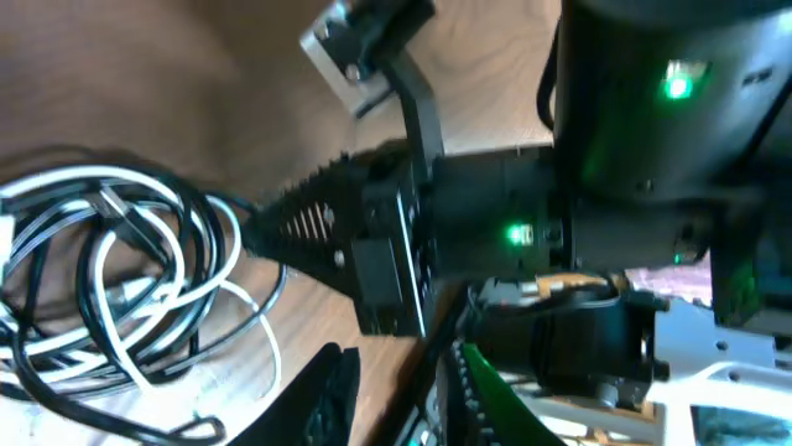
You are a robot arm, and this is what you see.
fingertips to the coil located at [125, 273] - 0.154 m
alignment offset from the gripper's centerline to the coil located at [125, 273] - 0.125 m to the left; 0.029 m down
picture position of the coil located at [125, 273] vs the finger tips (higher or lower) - higher
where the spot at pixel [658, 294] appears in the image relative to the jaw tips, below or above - above
